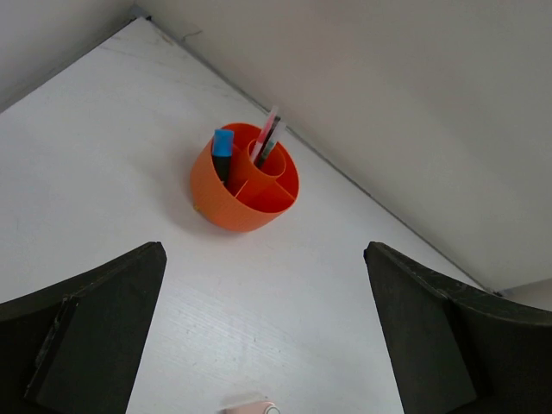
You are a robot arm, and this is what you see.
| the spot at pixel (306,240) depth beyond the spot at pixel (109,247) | 0.199 meters |
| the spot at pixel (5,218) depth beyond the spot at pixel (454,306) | 0.282 meters |
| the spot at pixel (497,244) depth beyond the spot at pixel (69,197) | 0.418 meters |
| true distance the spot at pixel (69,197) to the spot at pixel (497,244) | 0.901 meters |
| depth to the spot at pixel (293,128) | 0.742 meters |
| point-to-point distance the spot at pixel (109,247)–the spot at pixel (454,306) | 0.414 meters |
